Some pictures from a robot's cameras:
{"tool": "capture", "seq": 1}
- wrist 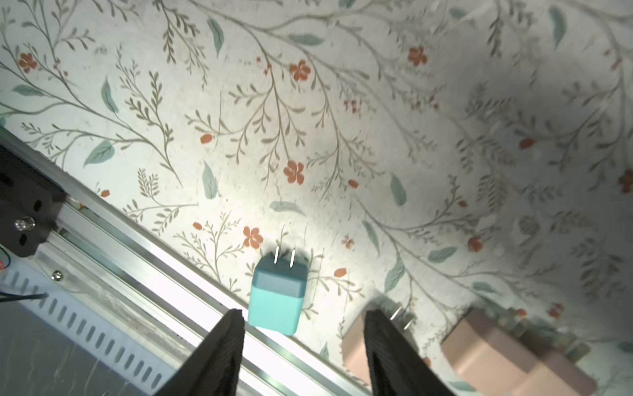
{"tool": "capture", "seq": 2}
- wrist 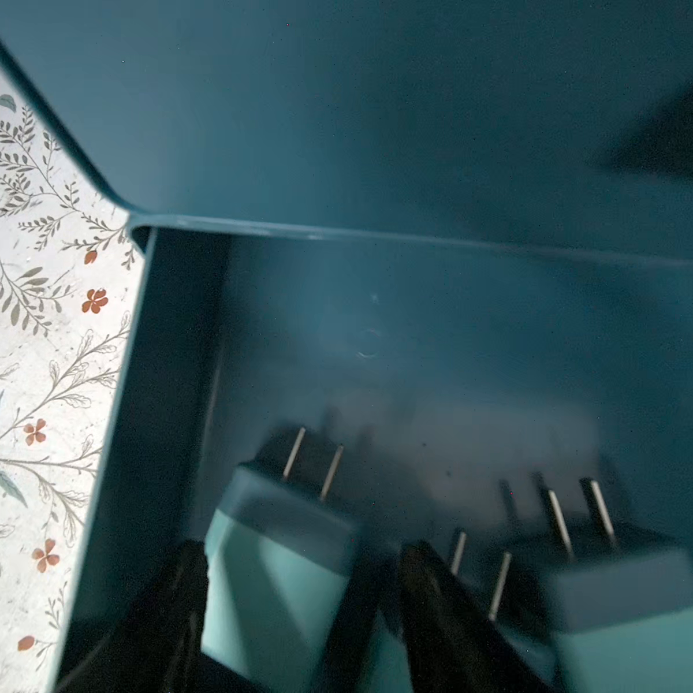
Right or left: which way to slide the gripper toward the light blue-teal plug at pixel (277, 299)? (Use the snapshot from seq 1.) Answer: Left.
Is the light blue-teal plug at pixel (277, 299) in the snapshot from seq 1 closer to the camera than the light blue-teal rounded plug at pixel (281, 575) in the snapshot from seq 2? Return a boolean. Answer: False
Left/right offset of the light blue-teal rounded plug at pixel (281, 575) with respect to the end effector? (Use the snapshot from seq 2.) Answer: Left by 8 millimetres.
